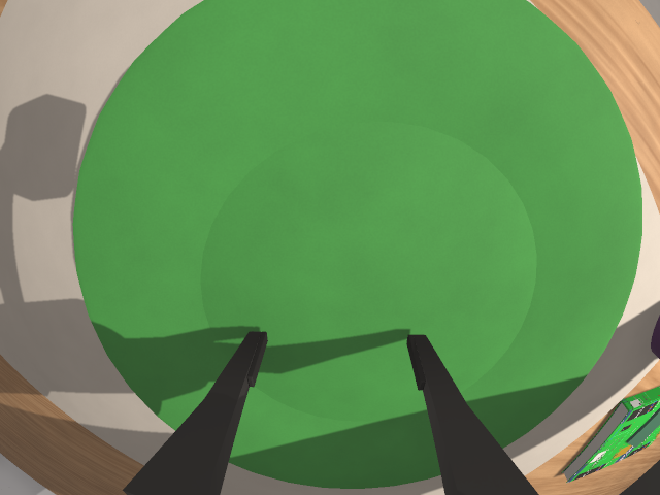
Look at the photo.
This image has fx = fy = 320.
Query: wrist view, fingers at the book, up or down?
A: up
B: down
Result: B
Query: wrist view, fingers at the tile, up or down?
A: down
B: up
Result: A
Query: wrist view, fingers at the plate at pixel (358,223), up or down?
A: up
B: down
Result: A
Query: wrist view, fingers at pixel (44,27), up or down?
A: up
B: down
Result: A
